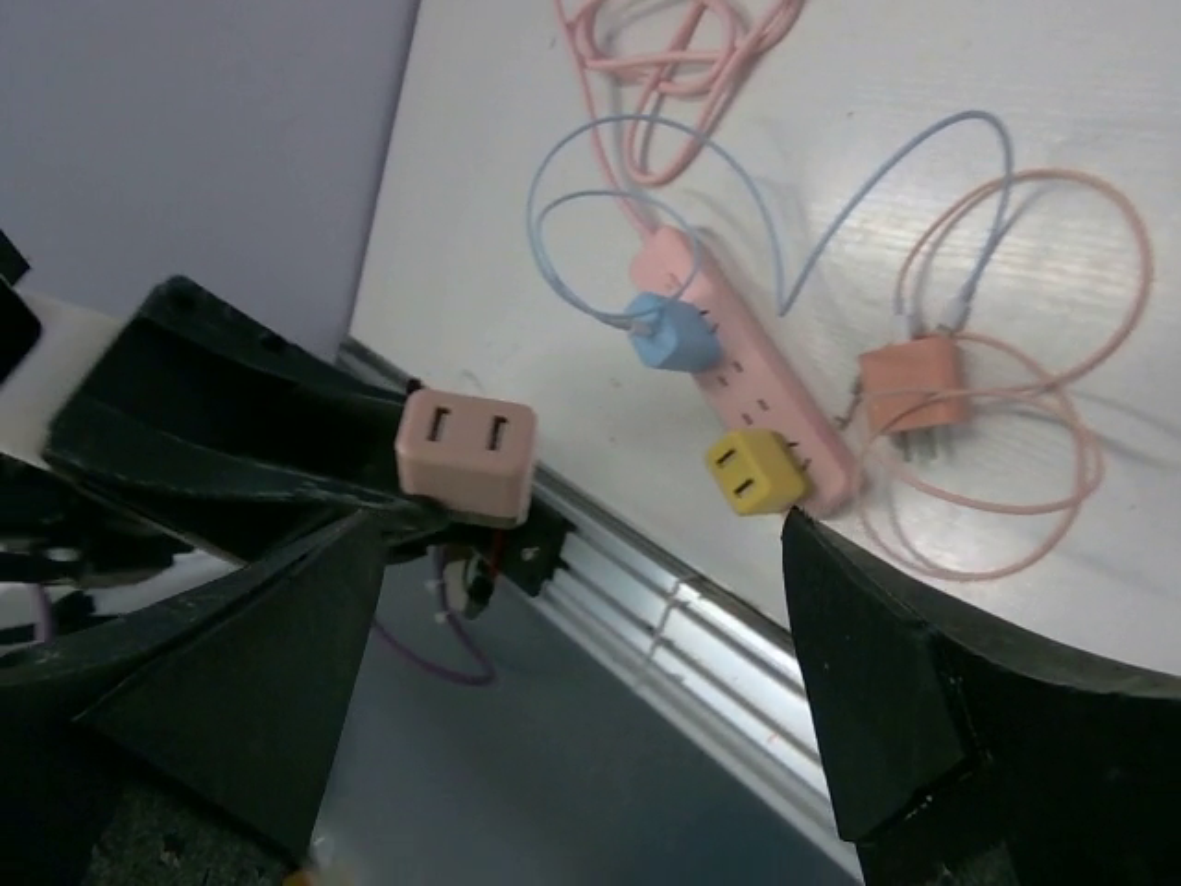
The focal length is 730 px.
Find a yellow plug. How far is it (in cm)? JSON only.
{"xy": [751, 466], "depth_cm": 35.6}
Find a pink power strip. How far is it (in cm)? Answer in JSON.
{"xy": [751, 388], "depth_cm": 40.8}
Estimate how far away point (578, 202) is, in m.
0.55
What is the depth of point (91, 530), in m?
0.31
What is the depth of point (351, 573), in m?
0.13
